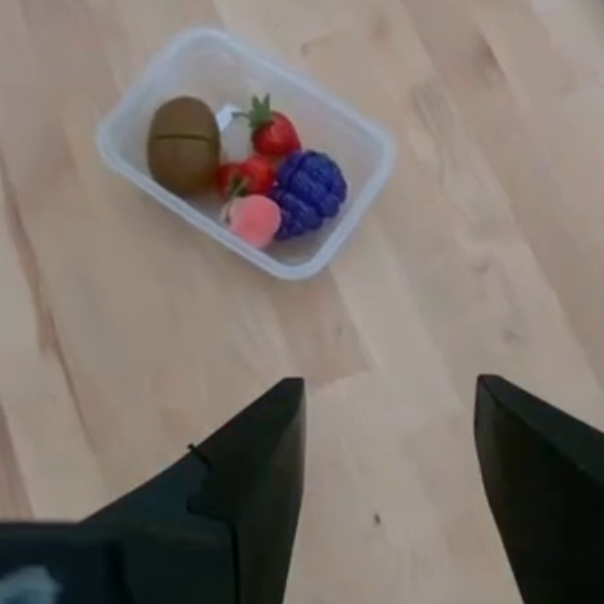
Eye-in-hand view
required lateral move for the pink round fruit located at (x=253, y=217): left
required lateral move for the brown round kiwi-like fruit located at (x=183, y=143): left
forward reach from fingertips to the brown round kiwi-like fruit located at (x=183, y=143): 11.5 inches
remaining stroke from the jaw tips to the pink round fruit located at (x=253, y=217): 10.4 inches
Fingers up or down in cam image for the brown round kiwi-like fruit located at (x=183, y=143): up
